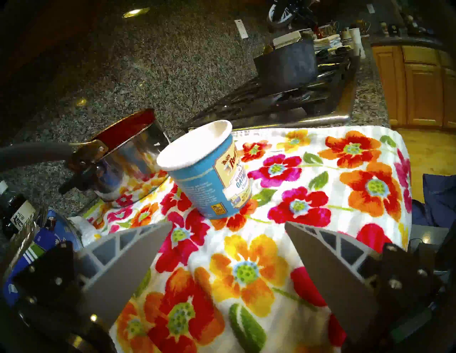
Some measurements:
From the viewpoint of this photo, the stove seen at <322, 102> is 28 centimeters away.
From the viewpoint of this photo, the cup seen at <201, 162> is 15 centimeters away.
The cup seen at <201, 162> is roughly 7 centimeters across.
